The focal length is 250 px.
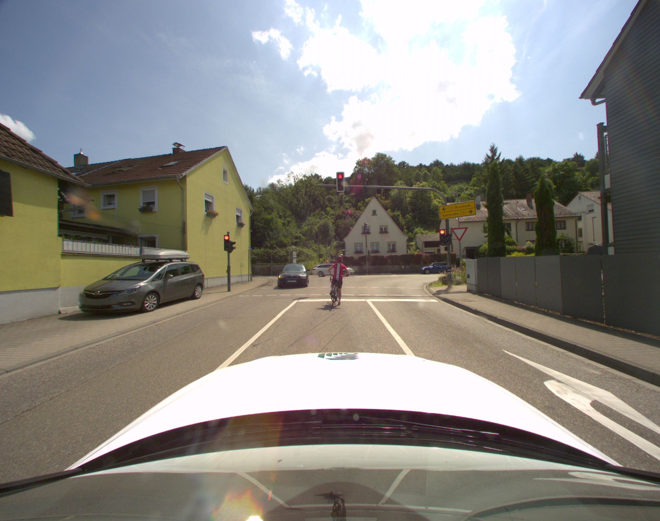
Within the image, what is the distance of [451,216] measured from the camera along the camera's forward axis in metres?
13.1

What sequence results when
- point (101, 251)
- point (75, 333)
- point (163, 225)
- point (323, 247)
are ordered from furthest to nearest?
point (323, 247) > point (163, 225) > point (101, 251) > point (75, 333)

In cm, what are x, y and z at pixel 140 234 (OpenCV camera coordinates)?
(-1093, -135, 1388)

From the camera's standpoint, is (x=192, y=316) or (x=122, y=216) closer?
(x=192, y=316)

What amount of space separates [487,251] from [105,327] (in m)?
13.8

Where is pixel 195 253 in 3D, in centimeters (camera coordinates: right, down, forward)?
(-788, -33, 1399)

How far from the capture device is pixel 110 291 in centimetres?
727

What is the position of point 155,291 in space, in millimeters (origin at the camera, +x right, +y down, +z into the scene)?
(-6098, 1095, 8415)

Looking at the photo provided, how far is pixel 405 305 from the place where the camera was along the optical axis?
8.12 m

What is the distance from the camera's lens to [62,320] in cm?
670

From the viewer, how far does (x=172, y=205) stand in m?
13.5

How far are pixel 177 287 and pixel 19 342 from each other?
4511mm

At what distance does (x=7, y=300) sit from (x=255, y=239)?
39314 millimetres

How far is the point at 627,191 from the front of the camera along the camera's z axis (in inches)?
289

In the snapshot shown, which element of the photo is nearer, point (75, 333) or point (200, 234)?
point (75, 333)

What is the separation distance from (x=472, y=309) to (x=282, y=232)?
127 ft

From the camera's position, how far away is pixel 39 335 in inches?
212

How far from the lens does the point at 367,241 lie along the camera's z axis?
1291 inches

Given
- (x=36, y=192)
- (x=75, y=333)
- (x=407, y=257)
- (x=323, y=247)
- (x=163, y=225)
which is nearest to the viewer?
(x=75, y=333)

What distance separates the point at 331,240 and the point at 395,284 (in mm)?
45256

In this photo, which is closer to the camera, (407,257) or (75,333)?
(75,333)

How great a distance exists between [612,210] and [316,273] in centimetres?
2228

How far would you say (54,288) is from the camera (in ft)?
24.2
